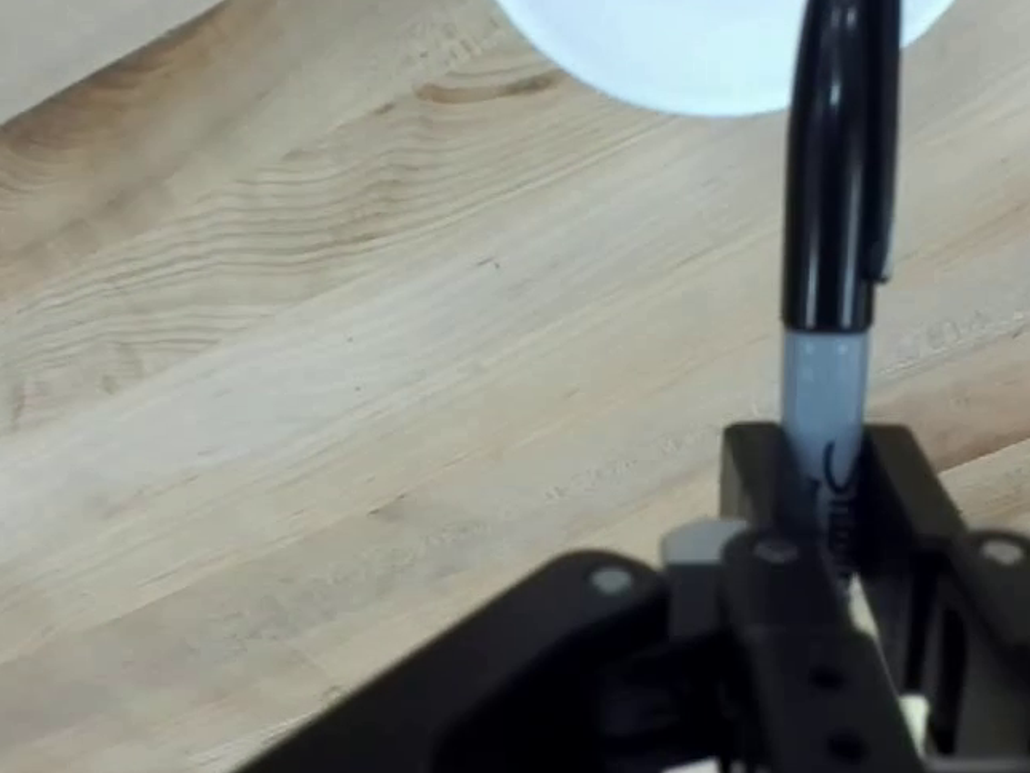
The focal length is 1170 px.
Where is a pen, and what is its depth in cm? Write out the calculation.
Position in the image: (842, 98)
Edges: (784, 254), (889, 259)
Size in pixels = sqrt((889 - 784)^2 + (259 - 254)^2) = 105 px
True size: about 1.4 cm
Distance = focal length * true size / size in pixels = 1170 * 1.4 / 105 = 15.6 cm
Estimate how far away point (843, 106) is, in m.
0.147
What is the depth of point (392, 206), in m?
0.330
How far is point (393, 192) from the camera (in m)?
0.327
